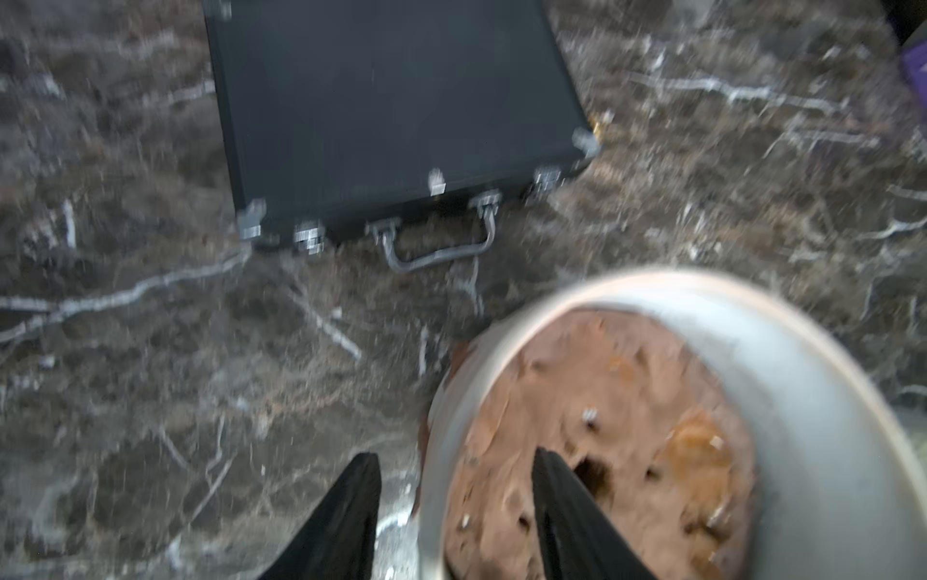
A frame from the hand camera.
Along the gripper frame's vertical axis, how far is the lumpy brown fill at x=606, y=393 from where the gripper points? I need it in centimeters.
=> 4.5 down
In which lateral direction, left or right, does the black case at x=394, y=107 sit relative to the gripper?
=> left
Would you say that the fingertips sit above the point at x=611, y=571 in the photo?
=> Yes.
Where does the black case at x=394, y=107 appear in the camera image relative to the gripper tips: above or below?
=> Above.
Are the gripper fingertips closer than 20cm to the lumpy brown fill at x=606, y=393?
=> Yes.
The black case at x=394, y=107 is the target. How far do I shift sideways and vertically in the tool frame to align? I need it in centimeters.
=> 5.0 left / 8.7 up
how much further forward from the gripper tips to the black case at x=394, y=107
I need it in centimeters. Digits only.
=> 23.6
